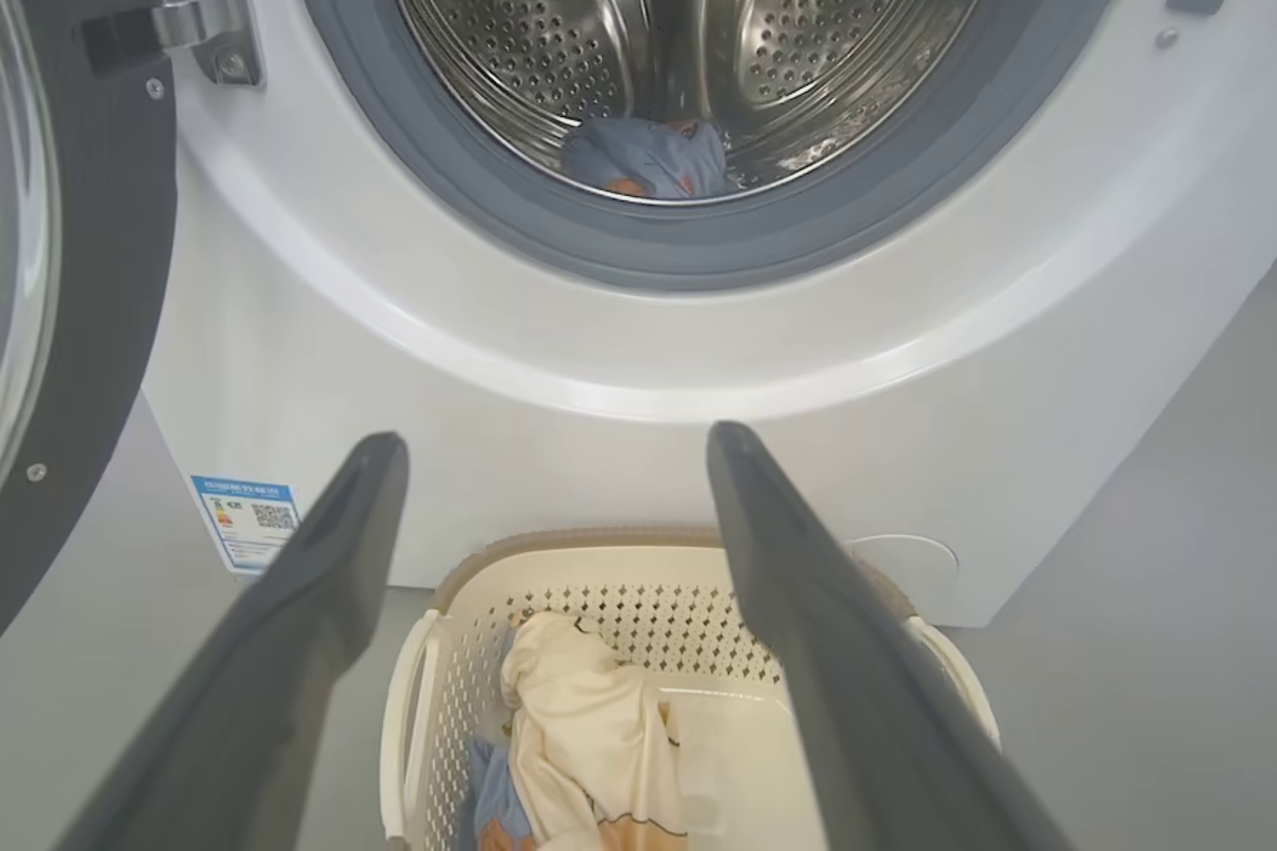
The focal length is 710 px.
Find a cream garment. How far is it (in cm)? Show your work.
Position in the image: (594, 753)
Edges: (511, 740), (665, 726)
Span in pixels = √((665 - 511)² + (740 - 726)²) = 155 px
Physical span ≈ 8.3 cm
Distance = focal length · physical span / span in pixels = 710 · 8.3 / 155 = 38.0 cm
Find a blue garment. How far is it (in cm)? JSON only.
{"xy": [644, 152], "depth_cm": 47.5}
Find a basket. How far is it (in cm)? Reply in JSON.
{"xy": [638, 581], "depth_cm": 44.9}
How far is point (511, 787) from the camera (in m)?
0.367
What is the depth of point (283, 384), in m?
0.390
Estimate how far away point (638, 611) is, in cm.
46.4
